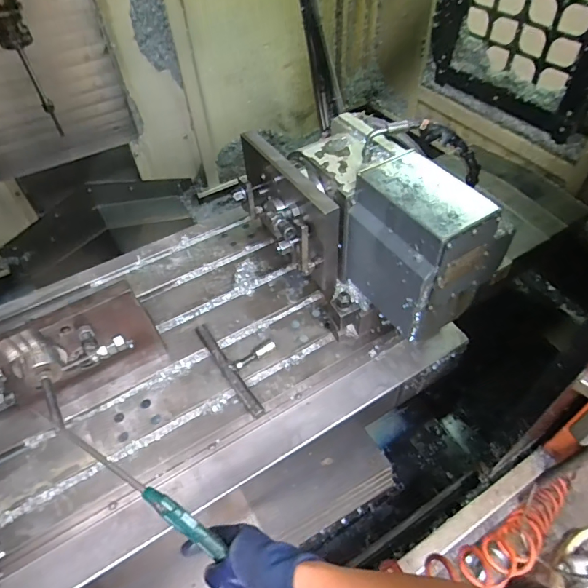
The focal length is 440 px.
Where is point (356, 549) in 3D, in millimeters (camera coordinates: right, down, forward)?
(140, 571, 972)

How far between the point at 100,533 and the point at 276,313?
1.645 ft

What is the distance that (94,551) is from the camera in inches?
28.10

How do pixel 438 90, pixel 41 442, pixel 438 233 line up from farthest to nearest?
pixel 438 90
pixel 41 442
pixel 438 233

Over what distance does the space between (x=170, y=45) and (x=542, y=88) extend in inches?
42.95

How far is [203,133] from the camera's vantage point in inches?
61.46

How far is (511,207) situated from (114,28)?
1.258 metres

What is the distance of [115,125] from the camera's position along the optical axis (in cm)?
130.7

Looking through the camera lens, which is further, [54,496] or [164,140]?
[164,140]

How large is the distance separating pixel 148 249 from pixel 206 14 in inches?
31.67

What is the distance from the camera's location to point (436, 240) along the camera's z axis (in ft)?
1.952

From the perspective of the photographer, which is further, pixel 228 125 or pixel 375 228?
pixel 228 125

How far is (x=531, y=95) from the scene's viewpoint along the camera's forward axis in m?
1.247

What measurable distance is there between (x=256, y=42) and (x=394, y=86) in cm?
55.3

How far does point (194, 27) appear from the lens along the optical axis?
1.335 meters

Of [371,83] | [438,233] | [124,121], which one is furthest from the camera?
[371,83]

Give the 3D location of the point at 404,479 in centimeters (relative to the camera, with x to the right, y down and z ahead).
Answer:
(27.0, 45.1, 106.1)

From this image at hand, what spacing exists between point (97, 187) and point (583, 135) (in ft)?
4.944

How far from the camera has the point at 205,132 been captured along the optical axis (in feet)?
5.126

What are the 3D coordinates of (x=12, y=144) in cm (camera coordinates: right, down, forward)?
(-80.3, -42.6, 124.0)

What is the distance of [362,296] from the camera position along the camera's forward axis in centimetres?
82.8

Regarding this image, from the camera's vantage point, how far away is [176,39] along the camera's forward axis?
52.05 inches
